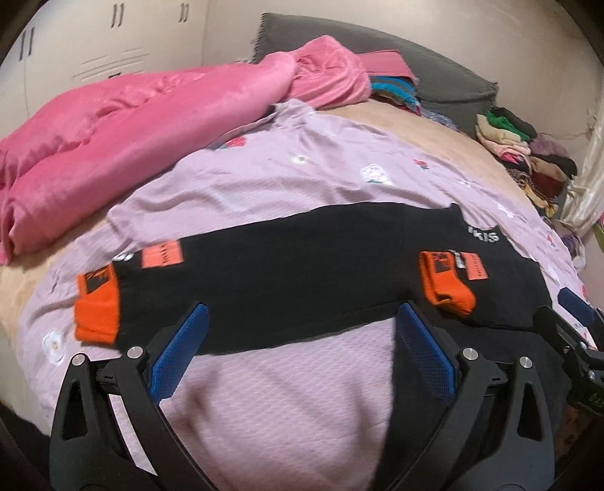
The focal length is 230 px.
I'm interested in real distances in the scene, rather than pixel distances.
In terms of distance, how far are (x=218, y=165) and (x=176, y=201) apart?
9.8 centimetres

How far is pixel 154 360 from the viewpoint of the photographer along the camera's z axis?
6.1 cm

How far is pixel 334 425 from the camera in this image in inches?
4.89

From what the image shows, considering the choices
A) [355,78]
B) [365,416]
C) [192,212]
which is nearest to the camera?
[365,416]

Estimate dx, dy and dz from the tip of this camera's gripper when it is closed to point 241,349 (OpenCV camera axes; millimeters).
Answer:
(-46, 50, 31)

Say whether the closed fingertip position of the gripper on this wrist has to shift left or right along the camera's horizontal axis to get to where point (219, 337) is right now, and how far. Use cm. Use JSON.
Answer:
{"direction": "left", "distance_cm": 6.4}

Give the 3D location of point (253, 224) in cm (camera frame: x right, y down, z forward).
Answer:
(-5.2, -1.8, 25.2)

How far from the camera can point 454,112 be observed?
1.430m

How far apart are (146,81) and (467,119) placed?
7.190 ft

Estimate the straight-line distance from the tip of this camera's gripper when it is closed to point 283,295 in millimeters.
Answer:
72

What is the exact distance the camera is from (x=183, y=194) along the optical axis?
27.2cm

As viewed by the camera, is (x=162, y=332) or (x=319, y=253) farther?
(x=319, y=253)

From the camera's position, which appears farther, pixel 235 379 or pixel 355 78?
pixel 355 78

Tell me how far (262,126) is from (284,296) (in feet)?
1.488

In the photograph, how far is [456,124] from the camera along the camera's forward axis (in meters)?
1.477

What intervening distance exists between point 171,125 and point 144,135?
0.051m

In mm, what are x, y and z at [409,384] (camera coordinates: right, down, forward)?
(87, 117, 147)

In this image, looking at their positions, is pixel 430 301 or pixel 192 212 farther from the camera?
pixel 192 212

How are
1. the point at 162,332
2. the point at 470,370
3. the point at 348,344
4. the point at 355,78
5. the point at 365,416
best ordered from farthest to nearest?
the point at 355,78, the point at 348,344, the point at 365,416, the point at 162,332, the point at 470,370

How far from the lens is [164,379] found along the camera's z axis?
0.199 feet

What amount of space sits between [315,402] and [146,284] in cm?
17.2

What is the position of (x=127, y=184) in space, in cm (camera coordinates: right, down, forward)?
(-25.0, -8.0, 25.9)

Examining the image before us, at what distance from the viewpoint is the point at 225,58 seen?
179.7 cm

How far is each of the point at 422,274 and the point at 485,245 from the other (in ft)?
0.654

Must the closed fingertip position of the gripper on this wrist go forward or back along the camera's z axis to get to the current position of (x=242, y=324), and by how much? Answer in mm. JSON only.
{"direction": "forward", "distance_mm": 43}

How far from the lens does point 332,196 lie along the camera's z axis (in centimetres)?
29.6

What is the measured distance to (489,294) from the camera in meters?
0.228
